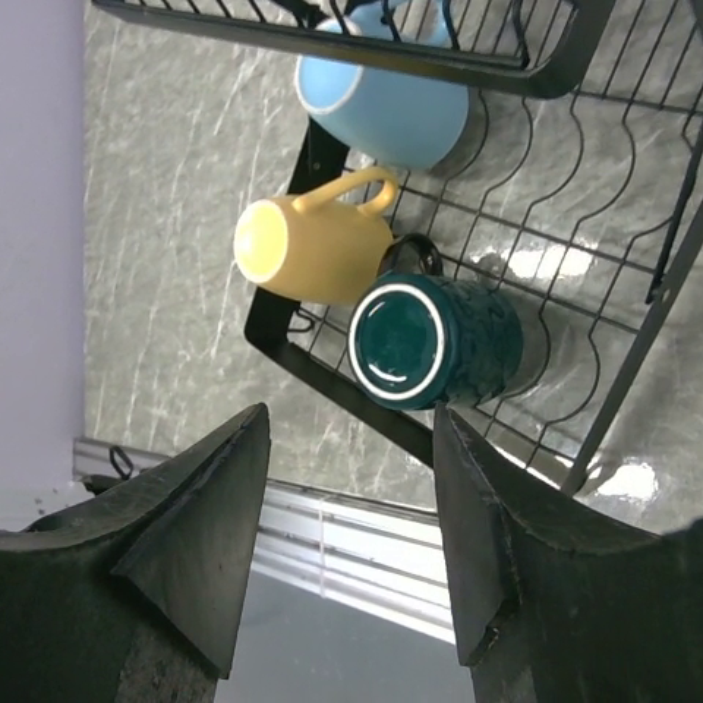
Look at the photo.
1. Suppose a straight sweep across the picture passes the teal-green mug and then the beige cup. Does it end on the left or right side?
left
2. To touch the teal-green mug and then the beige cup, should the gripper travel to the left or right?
left
